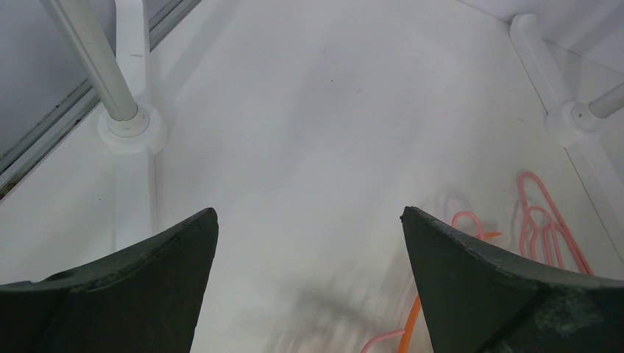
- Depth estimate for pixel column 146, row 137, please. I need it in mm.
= 299
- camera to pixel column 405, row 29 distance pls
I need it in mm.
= 446
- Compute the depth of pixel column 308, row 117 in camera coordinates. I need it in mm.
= 364
